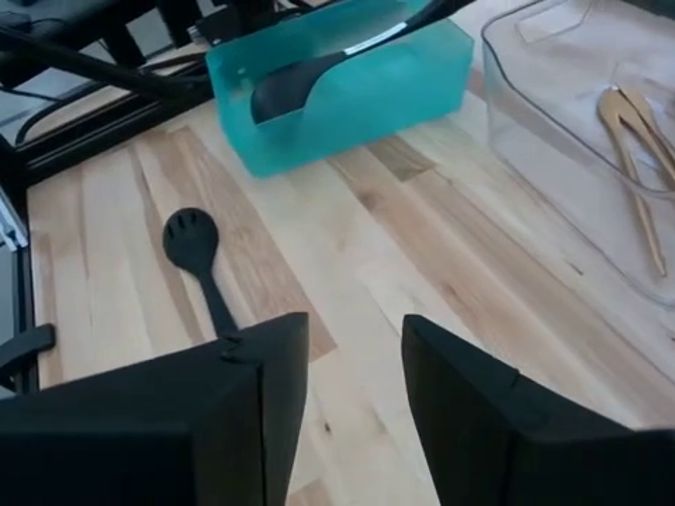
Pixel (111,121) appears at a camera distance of 0.597 meters.
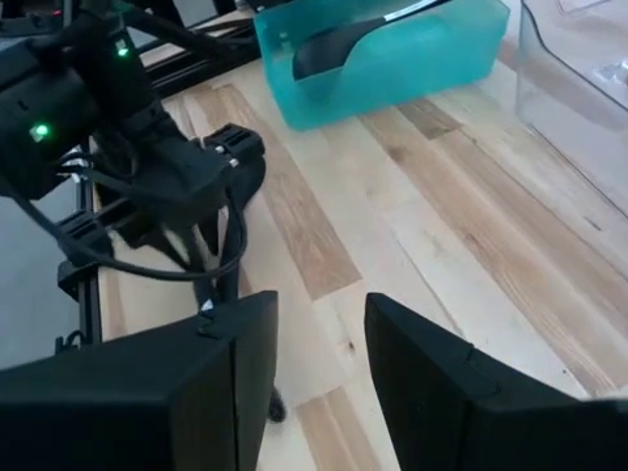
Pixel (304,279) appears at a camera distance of 0.368 meters.
